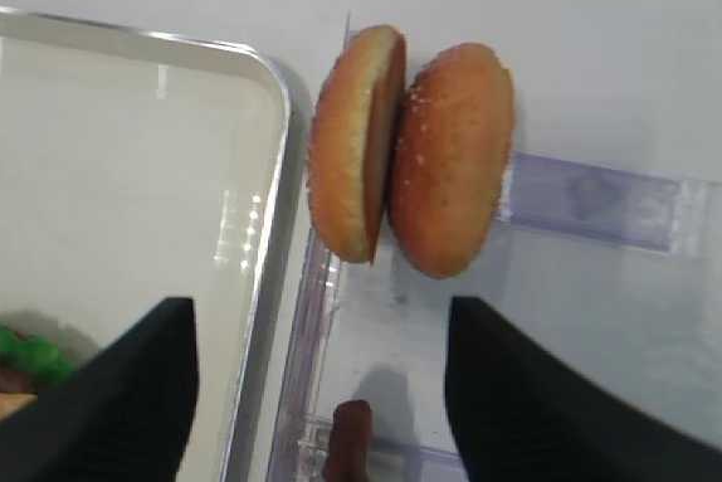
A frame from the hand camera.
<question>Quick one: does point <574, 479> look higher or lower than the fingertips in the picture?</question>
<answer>lower</answer>
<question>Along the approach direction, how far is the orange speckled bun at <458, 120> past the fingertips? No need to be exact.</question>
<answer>~10 cm</answer>
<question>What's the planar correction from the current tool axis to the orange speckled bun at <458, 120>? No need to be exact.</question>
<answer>right by 5 cm, then up by 2 cm</answer>
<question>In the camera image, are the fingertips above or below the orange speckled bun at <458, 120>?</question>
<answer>below</answer>
